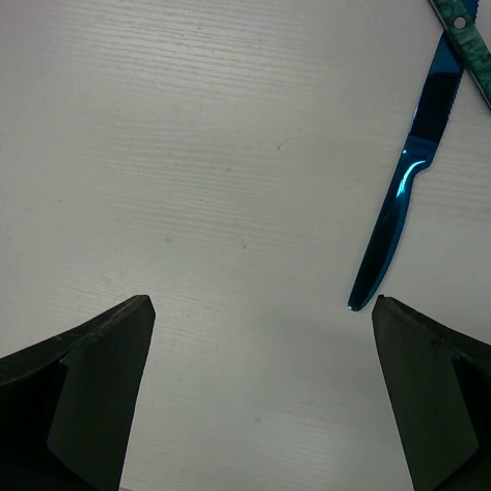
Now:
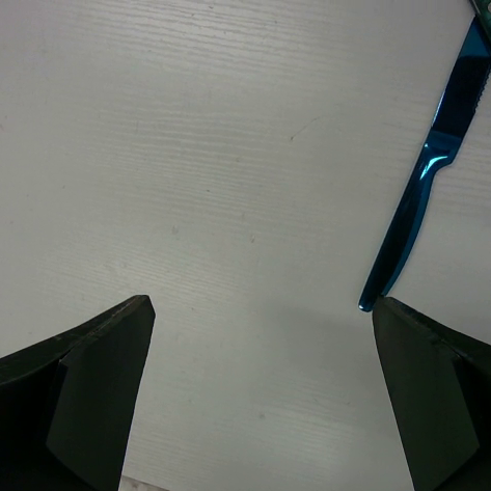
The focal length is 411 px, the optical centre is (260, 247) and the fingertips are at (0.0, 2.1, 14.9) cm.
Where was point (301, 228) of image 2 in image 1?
[290, 234]
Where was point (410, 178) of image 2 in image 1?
[391, 183]
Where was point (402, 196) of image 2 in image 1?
[384, 200]
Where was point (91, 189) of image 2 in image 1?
[87, 202]
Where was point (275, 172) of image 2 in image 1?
[264, 181]
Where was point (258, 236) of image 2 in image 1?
[250, 242]
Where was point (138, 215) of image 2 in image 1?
[133, 226]
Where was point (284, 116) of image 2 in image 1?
[271, 127]
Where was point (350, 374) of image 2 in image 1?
[343, 374]
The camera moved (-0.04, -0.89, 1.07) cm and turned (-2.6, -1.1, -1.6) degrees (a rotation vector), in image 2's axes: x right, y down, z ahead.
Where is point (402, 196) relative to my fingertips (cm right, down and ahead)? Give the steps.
In image 1: (384, 200)
Lens distortion: small
Corrected for the turn = (384, 200) rotated by (2.6, 1.1, 1.6) degrees = (395, 184)
Shift in y = 184 - 196 = -12 px
Pixels from centre = 184 - 247 = -63 px
Depth = (focal length × move down - pixels from centre × move ahead) / shift = (411 × (-0.89) - (-63) × 1.07) / (-12) = (-365.79 - (-67.41)) / (-12) = -298.38 / (-12) = 24.9 cm
Right of the camera = (x - centre x) × depth / focal length = (402 - 260) × 24.9 / 411 = 8.6 cm
Down from the camera = (y - centre y) × depth / focal length = (196 - 247) × 24.9 / 411 = -3.1 cm
From the fingertips = (right, down, depth) - fingertips = (8.6, -3.1, 24.9) - (0.0, 2.1, 14.9) = (8.6, -5.2, 10.0) cm
Is that point where the fingertips would close? no
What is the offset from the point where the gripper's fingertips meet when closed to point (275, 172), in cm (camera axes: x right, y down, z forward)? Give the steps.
In image 1: (264, 181)
Lens distortion: small, but the point shifts too little to triangulate reliably
Estimated depth ≈ 25.4 cm
Right of the camera = (x - centre x) × depth / focal length = (275 - 260) × 25.4 / 411 = 0.9 cm
Down from the camera = (y - centre y) × depth / focal length = (172 - 247) × 25.4 / 411 = -4.6 cm
From the fingertips = (right, down, depth) - fingertips = (0.9, -4.6, 25.4) - (0.0, 2.1, 14.9) = (0.9, -6.7, 10.5) cm
Is that point where the fingertips would close? no
